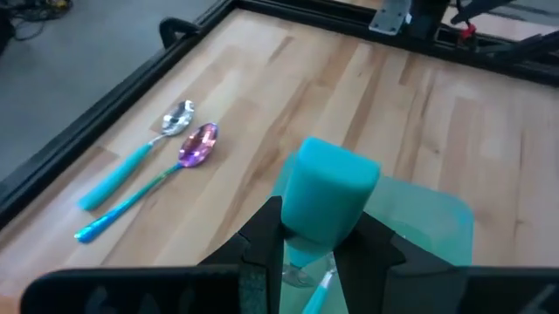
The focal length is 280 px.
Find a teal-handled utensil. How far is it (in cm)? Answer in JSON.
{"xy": [177, 119], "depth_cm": 40.1}
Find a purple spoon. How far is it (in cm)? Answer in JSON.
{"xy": [196, 147], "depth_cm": 36.7}
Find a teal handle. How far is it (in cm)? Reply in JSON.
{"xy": [93, 199], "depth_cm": 33.6}
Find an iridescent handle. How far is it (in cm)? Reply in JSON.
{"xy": [93, 229], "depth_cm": 32.3}
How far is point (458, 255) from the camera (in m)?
0.302
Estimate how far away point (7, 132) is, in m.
1.488
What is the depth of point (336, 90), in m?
0.447
